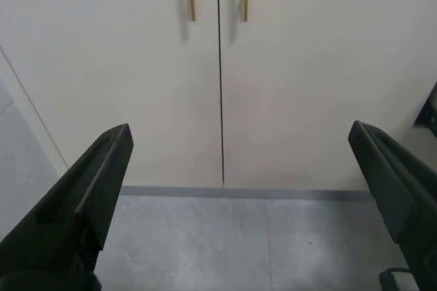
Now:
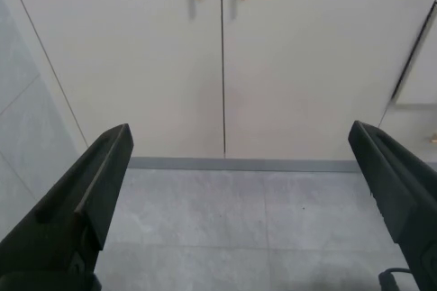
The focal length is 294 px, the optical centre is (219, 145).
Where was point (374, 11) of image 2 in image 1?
[398, 33]
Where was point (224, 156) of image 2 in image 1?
[223, 185]
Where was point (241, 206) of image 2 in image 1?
[242, 241]
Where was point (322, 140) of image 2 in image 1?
[332, 171]
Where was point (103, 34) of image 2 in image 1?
[82, 58]
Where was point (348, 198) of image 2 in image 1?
[360, 232]
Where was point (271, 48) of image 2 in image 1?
[277, 74]
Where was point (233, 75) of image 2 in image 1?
[233, 102]
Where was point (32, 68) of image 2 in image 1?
[3, 95]
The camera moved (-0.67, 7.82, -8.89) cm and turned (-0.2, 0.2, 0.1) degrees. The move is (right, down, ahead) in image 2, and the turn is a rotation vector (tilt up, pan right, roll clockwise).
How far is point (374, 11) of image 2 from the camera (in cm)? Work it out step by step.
In image 1: (398, 33)
Lens distortion: small
With the camera's turn undone = (398, 33) rotated by (0.2, -0.2, -0.1) degrees = (397, 32)
Shift in x = 397 − 374 = 23 px
Pixels from centre = 397 − 219 = 178 px
Depth = (focal length × move right − pixels from centre × move ahead) / shift = (294 × (-0.67) − 178 × (-8.89)) / 23 = (-196.98 − (-1582.42)) / 23 = 1385.44 / 23 = 60.2 cm
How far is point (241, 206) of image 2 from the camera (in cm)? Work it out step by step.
In image 1: (242, 241)
Lens distortion: small
With the camera's turn undone = (242, 241) rotated by (0.2, -0.2, -0.1) degrees = (241, 240)
Shift in y = 240 − 206 = 34 px
Pixels from centre = 240 − 145 = 95 px
Depth = (focal length × move down − pixels from centre × move ahead) / shift = (294 × 7.82 − 95 × (-8.89)) / 34 = (2299.08 − (-844.55)) / 34 = 3143.63 / 34 = 92.5 cm
